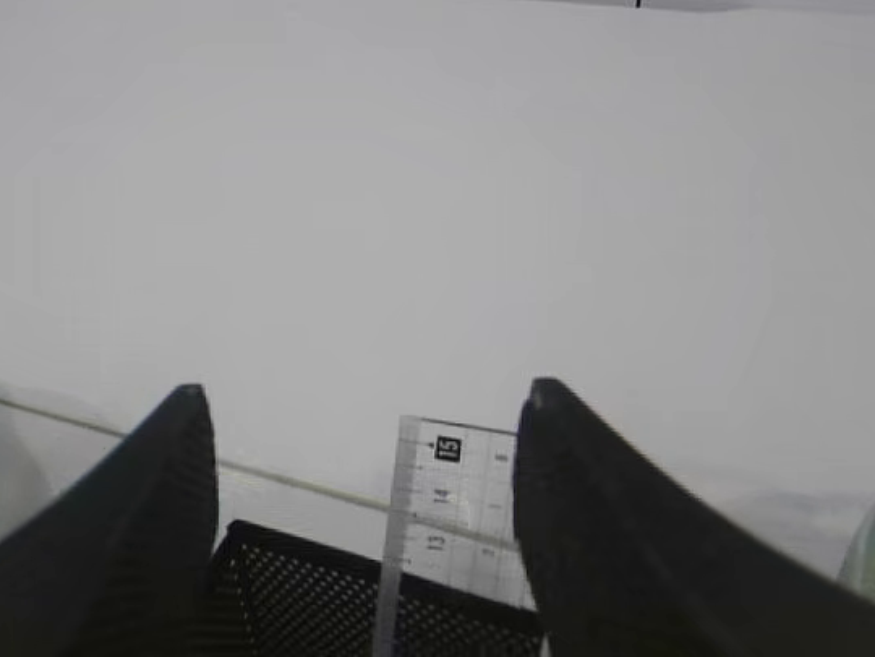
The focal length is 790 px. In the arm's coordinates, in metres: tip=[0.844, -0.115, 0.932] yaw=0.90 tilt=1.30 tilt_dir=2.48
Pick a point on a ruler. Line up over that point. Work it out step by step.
Ruler: at (449, 511)
Going straight down, the gripper lands at: (374, 610)
Gap right in the picture ~ 0.016 m
Gap up in the picture ~ 0.010 m
Picture right, in the arm's axes = (cos(yaw), sin(yaw)) = (cos(0.90), sin(0.90)) = (0.622, 0.783)
Picture up, in the arm's axes = (-sin(yaw), cos(yaw)) = (-0.783, 0.622)
Move = gap right * picture right + gap up * picture up = 0.016 * (0.622, 0.783) + 0.010 * (-0.783, 0.622) = (0.002, 0.019) m
New position = tip + move = (0.844, -0.115) + (0.002, 0.019) = (0.846, -0.096) m
Length of the move = sqrt(0.002**2 + 0.019**2) = 0.019 m
Already lined up (within 0.02 m)? 0.019 < 0.02, so yes
